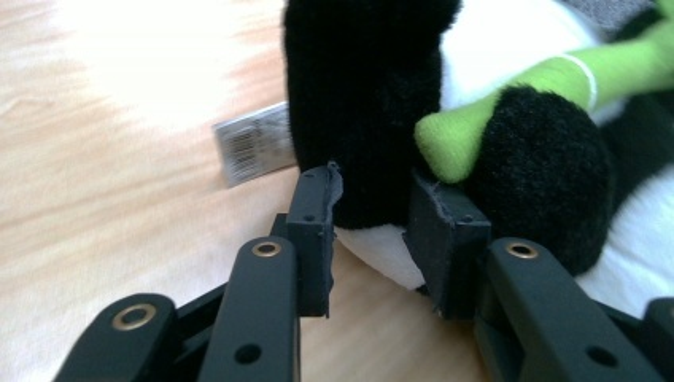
Is it the case that the barcode label seen at (256, 144) is closer to the camera than the black limb seen at (366, 96)? Answer in JSON.

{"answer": false}

From the viewpoint of this shot, is the surface at (102, 188) under 13 inches away? Answer in JSON.

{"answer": true}

What depth does the camera see the surface at (216, 295) at? Give it in inches. Roughly is fine. Answer in JSON.

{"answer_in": 3}

Estimate the camera's range to the surface at (253, 86). Give it in inches. Roughly is fine. Answer in JSON.

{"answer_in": 8}

Check whether the surface at (175, 199) lies at a greater depth than the surface at (377, 201). Answer in JSON.

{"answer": true}

Tell me the distance from the viewpoint to the surface at (158, 48). Give it in inches. Roughly is fine. Answer in JSON.

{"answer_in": 8}

